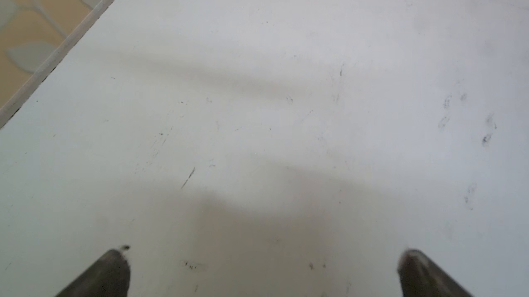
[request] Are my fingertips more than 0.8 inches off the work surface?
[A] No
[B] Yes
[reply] [B]
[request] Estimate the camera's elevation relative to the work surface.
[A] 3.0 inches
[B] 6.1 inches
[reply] [B]
